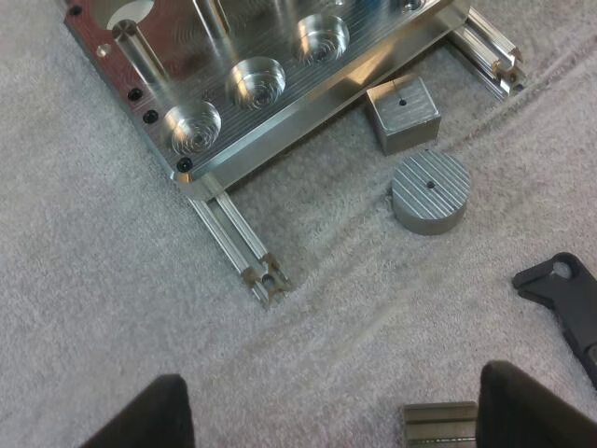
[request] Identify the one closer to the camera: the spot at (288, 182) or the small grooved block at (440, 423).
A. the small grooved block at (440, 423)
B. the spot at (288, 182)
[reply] A.
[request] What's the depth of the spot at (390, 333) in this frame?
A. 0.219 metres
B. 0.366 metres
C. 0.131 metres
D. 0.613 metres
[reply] B.
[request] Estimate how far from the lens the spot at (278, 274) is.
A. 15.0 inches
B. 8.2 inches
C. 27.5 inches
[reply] A.
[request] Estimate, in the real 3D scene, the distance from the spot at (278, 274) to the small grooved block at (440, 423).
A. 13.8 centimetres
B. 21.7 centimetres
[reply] A.
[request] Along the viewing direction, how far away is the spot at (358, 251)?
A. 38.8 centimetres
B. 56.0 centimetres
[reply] A.
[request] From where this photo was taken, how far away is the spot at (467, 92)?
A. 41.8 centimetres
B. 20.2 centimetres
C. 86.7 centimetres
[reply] A.
